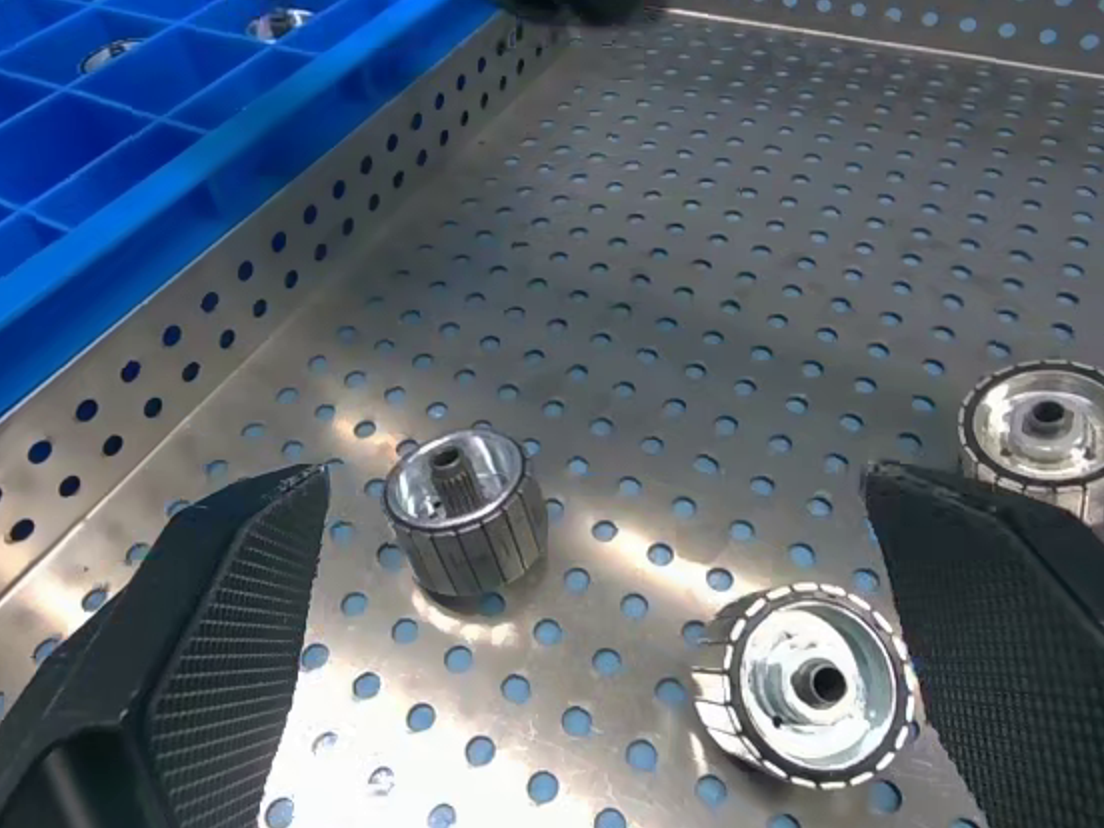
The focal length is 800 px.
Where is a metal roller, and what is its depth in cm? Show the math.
Position in the image: (465, 509)
Edges: (400, 544), (534, 482)
Span in pixels = sqrt((534 - 400)^2 + (544 - 482)^2) = 148 px
Actual span: about 3.8 cm
Distance from the camera = focal length * actual span / span in pixels = 800 * 3.8 / 148 = 20.5 cm
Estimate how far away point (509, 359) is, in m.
0.28
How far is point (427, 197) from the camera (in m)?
0.35
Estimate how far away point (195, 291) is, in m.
0.26
